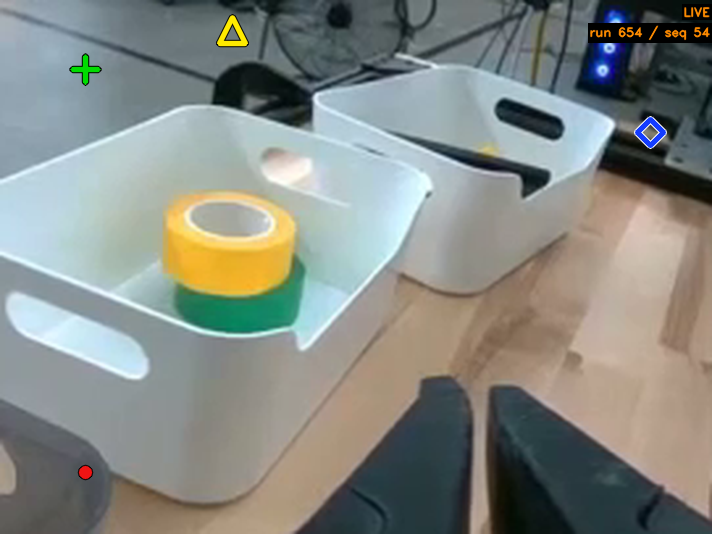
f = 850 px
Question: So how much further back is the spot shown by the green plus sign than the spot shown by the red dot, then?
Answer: 2.457 metres farther.

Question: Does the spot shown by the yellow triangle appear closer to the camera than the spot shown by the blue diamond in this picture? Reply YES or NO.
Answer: NO

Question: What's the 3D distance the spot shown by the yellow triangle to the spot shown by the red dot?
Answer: roughly 3.234 metres

